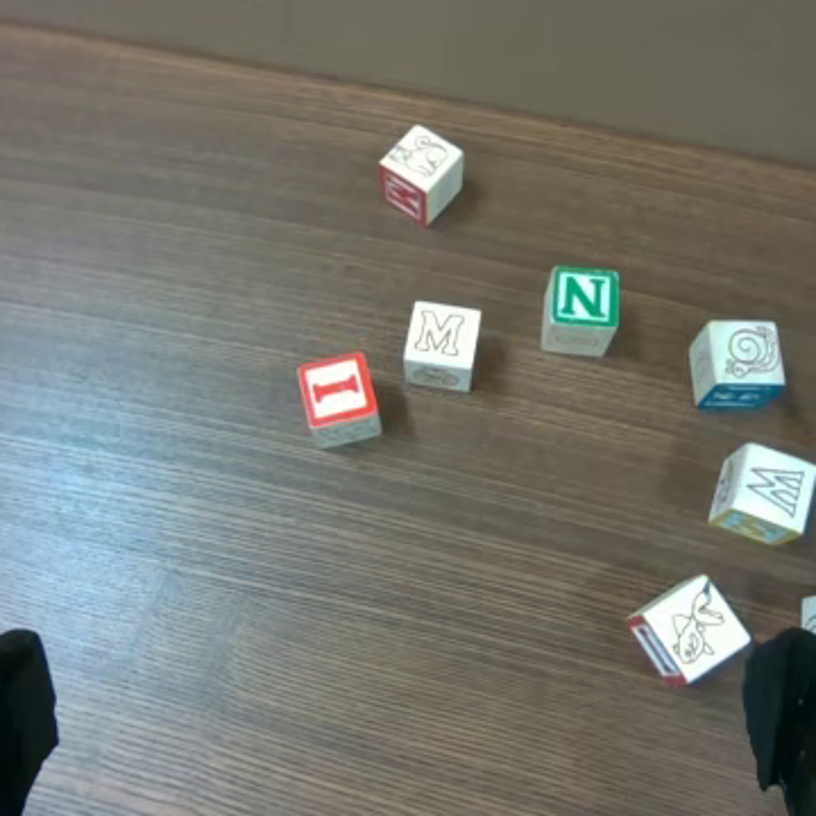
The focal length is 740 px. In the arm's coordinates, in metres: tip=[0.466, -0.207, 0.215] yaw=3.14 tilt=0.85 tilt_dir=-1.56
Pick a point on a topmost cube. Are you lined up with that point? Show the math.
Topmost cube: at (422, 166)
Where the gripper would land if lowered straight down: (419, 698)
Error right in the image ≈ 0.001 m
Error up in the image ≈ 0.242 m
Image right, in the arm's axes = (cos(yaw), sin(yaw)) = (cos(3.14), sin(3.14)) = (-1.000, 0.002)
Image up, in the arm's axes = (-sin(yaw), cos(yaw)) = (-0.002, -1.000)
Move = error right × image right + error up × image up = 0.001 × (-1.000, 0.002) + 0.242 × (-0.002, -1.000) = (-0.001, -0.242) m
New position = tip + move = (0.466, -0.207) + (-0.001, -0.242) = (0.465, -0.449) m
Length of the move = √((-0.001)² + (-0.242)²) = 0.242 m
Lined up (within 0.02 m)? 0.242 ≥ 0.02, so no
